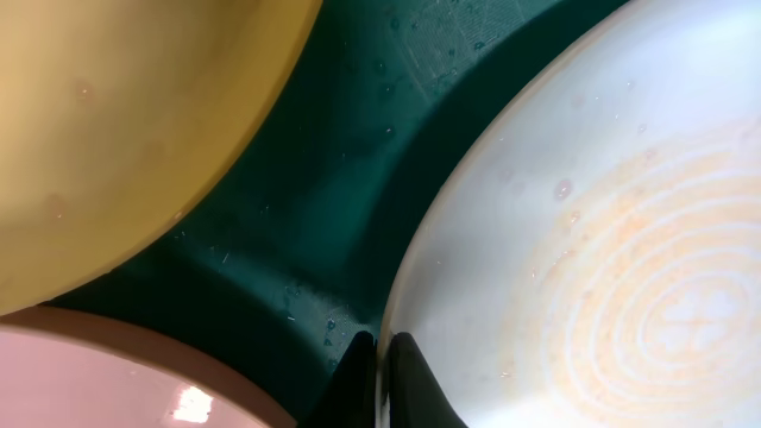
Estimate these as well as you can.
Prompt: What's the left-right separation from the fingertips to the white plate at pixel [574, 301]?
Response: Maybe 5.6 centimeters to the right.

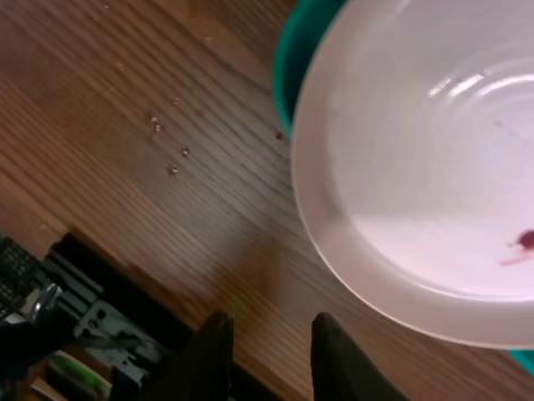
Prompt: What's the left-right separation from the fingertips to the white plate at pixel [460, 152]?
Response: Maybe 8.2 centimeters to the right.

